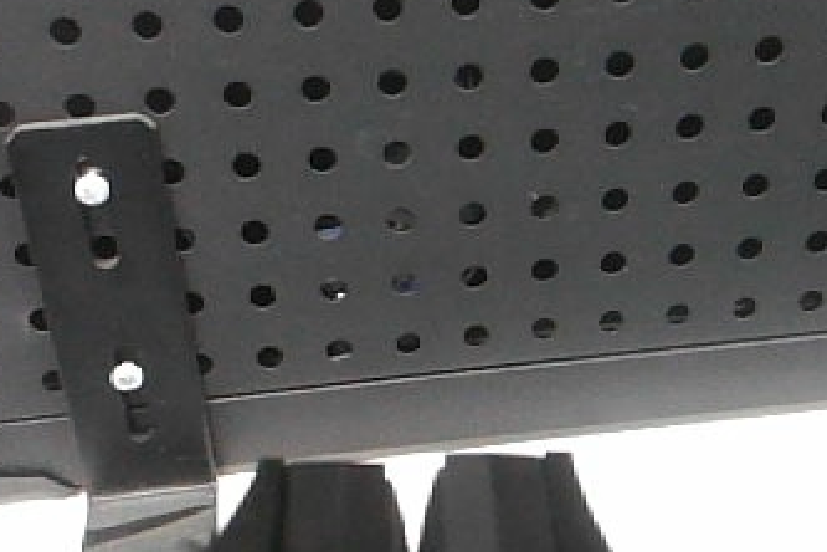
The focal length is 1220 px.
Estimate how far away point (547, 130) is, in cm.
26.2
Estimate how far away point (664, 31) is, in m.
0.25
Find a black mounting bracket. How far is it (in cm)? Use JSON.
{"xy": [112, 309], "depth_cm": 26.4}
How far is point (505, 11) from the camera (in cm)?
24.7
